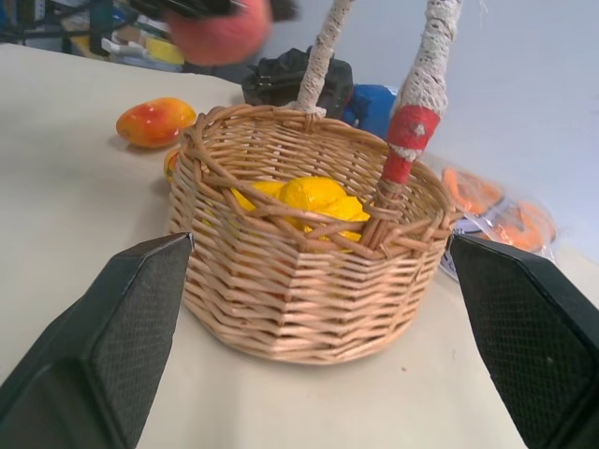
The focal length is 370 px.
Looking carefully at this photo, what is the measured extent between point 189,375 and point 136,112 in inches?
11.82

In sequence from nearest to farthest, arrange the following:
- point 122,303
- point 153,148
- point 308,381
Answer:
point 122,303, point 308,381, point 153,148

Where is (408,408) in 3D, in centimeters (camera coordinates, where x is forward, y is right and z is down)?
(22.7, 6.8, 11.4)

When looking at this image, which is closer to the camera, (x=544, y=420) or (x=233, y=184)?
(x=544, y=420)

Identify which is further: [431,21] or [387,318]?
[387,318]

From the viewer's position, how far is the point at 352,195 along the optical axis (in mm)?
370

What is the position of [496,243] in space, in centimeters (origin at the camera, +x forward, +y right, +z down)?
(9.1, 4.9, 0.5)

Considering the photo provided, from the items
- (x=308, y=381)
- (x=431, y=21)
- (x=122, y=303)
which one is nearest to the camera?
(x=122, y=303)

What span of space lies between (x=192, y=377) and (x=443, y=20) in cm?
21.8

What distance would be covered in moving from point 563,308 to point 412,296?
17.4cm

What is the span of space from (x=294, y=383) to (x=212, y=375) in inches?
1.91

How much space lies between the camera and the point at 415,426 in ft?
0.715

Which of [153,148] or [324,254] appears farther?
[153,148]

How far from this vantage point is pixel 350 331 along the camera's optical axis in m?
0.223

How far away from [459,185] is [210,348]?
375 mm

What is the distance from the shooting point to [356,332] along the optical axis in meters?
0.223

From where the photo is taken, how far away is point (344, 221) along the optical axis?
0.186 meters

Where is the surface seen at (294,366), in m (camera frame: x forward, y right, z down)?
(0.232, -0.002, 0.090)

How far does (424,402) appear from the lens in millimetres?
233

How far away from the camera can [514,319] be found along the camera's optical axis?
73 millimetres

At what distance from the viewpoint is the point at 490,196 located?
1.567 ft

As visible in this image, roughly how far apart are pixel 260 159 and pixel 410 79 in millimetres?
199

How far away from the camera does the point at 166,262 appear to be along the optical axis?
8.3 cm
